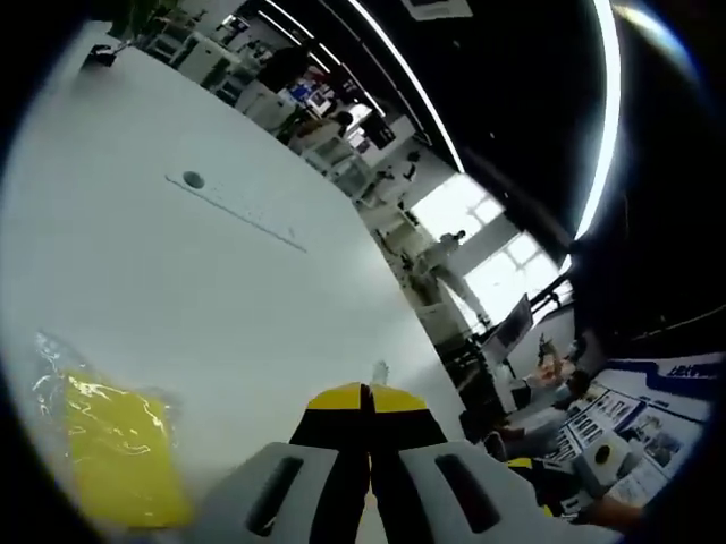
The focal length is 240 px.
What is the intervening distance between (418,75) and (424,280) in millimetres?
3895

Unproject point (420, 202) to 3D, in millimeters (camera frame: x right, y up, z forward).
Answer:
(1275, 1688, 5537)

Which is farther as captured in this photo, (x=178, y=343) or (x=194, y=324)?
(x=194, y=324)

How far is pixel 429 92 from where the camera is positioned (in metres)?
3.34

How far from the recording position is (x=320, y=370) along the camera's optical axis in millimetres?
278

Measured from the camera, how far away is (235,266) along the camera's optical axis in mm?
268

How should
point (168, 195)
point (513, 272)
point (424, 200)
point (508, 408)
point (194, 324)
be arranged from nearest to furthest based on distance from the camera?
point (194, 324)
point (168, 195)
point (508, 408)
point (513, 272)
point (424, 200)

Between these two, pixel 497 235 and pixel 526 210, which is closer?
pixel 526 210

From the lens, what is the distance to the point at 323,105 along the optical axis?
107.10 inches

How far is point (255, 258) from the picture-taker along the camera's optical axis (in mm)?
310

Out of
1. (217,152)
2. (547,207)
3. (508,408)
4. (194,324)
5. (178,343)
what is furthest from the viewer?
(547,207)

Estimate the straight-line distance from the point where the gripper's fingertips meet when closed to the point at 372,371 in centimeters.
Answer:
26.8

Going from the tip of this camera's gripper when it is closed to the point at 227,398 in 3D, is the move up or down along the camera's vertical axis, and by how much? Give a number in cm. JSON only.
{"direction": "down", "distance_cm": 5.8}

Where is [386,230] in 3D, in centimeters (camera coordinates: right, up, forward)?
(39.8, 88.3, 504.3)

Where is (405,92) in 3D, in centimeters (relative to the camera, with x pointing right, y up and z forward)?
(87.6, 413.9, 433.8)

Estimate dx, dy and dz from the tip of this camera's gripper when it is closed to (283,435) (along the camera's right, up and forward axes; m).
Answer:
(-0.076, -0.101, 0.050)

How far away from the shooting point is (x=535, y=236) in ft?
13.24

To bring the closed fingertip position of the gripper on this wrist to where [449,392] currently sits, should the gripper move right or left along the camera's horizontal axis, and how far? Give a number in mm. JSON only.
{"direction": "right", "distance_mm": 226}

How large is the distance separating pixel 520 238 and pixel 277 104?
4.91m

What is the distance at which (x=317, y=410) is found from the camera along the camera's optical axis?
0.253ft

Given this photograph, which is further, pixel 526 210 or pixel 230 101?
pixel 526 210

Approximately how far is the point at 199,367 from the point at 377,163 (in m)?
6.77

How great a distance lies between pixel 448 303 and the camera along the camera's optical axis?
205.2 cm

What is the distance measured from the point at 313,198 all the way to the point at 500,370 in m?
0.98

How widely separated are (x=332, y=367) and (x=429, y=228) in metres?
5.29

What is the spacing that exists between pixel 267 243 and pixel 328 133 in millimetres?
2346

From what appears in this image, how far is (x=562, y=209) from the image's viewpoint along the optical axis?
2800 mm
